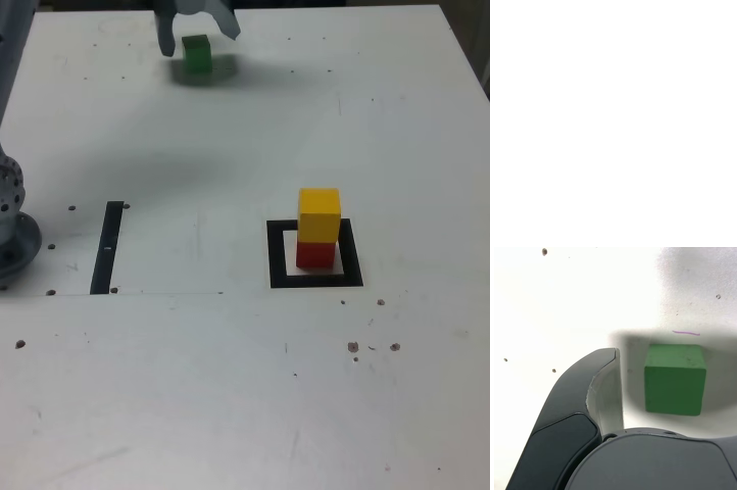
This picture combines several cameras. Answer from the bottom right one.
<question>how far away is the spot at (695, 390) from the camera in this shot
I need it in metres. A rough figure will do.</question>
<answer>0.14 m or so.</answer>
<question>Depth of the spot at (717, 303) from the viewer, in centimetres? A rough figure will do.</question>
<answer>14 cm, roughly.</answer>
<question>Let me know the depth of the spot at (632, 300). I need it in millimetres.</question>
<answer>154 mm, roughly.</answer>
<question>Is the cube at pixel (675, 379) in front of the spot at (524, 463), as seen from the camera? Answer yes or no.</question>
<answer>no</answer>
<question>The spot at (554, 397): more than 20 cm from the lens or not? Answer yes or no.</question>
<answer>no</answer>
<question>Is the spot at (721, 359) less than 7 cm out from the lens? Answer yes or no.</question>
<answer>no</answer>
